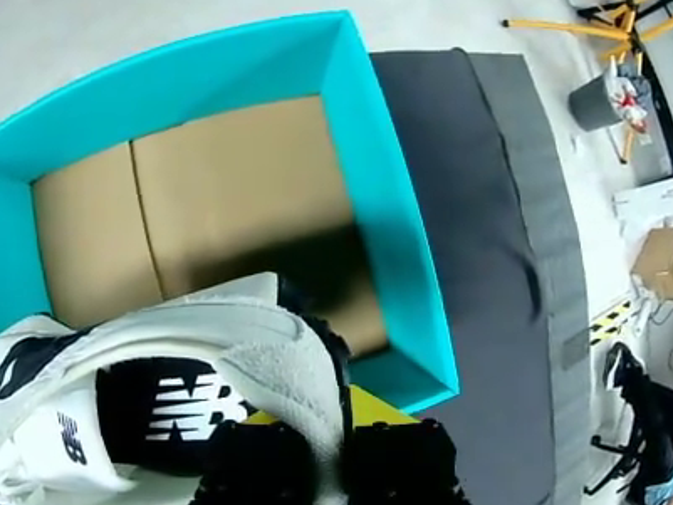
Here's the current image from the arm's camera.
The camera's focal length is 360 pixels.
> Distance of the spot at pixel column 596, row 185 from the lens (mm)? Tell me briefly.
I'd estimate 1345 mm.
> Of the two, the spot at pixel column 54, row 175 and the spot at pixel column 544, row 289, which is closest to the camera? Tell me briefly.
Looks like the spot at pixel column 54, row 175.
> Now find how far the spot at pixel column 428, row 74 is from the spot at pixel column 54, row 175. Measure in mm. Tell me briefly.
Around 455 mm.
